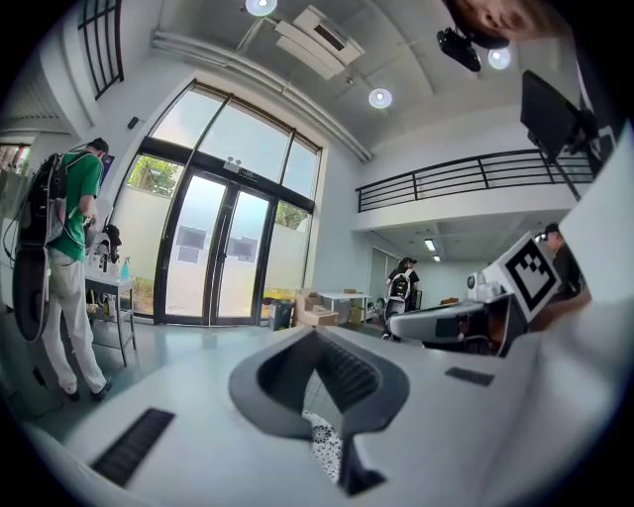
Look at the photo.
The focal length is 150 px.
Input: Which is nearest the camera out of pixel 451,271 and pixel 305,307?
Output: Pixel 305,307.
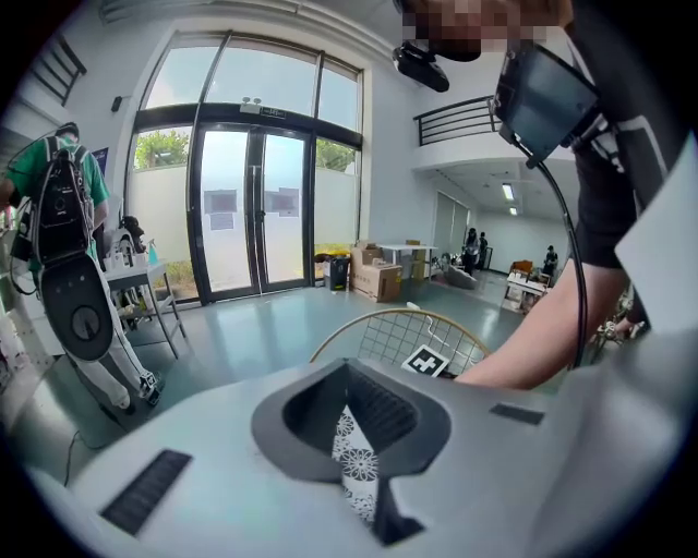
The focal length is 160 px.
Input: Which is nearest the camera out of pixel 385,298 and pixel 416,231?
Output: Pixel 385,298.
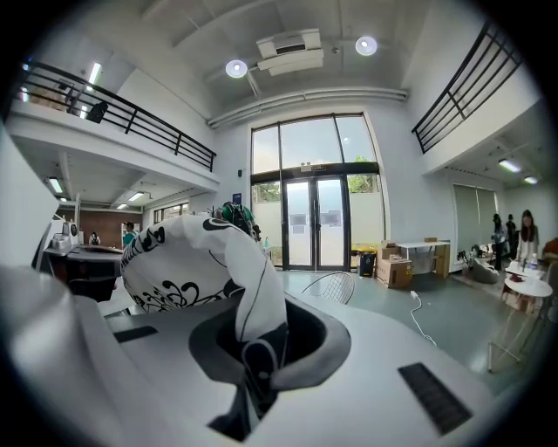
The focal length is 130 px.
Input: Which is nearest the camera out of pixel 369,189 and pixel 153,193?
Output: Pixel 369,189.
